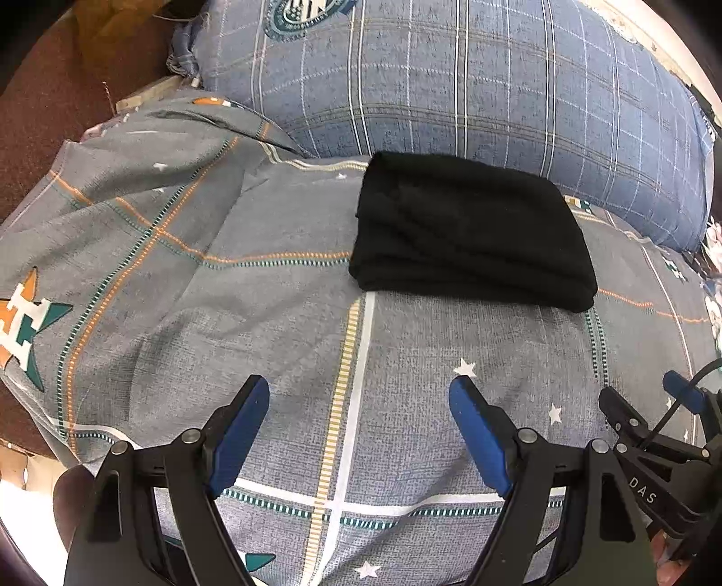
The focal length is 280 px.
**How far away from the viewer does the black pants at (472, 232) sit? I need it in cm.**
about 18.7 cm

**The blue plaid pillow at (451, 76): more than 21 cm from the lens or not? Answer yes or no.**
yes

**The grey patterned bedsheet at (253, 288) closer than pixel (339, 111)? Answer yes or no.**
yes

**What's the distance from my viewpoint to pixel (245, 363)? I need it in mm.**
about 185 mm

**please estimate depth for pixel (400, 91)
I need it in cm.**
about 32.2 cm

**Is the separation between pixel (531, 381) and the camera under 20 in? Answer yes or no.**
yes

